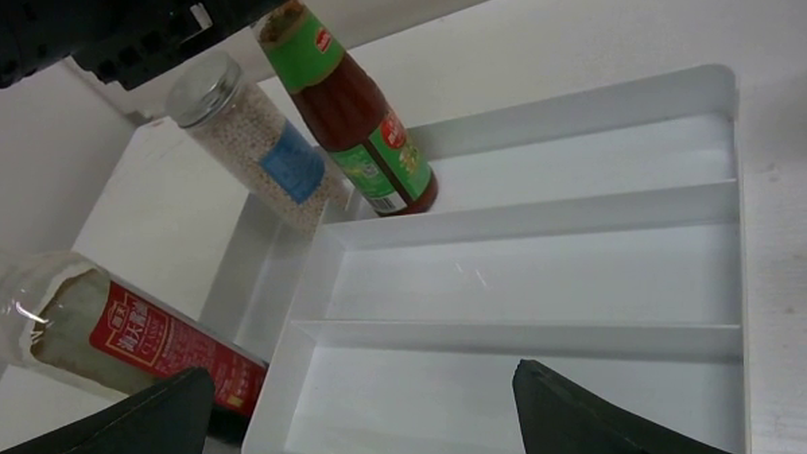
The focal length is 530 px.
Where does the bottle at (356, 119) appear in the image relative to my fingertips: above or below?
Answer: above
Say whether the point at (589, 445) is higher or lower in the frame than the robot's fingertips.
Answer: lower
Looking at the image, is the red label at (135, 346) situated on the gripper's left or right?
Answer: left
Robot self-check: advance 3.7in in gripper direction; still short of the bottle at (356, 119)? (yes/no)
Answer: yes
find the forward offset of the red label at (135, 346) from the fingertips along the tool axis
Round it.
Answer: 3in
